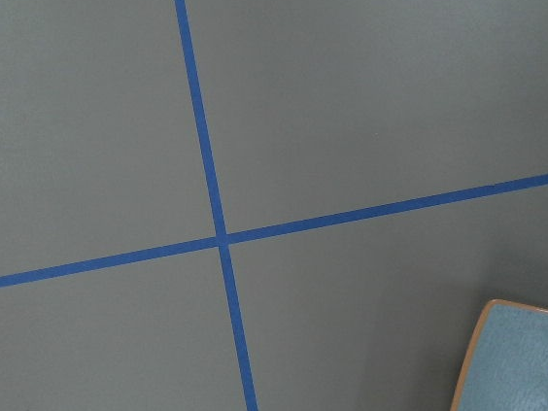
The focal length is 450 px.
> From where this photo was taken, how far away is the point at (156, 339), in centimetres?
Estimated at 42.5 centimetres.
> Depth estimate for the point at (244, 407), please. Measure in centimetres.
It's roughly 42.1 centimetres from the lens.
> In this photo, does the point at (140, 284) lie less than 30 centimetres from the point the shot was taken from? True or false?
false
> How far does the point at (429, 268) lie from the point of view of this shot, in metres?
Somewhere near 0.439 metres.
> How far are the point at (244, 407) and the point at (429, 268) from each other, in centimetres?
Best guess: 22.1 centimetres.
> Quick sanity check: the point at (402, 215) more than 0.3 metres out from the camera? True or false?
true
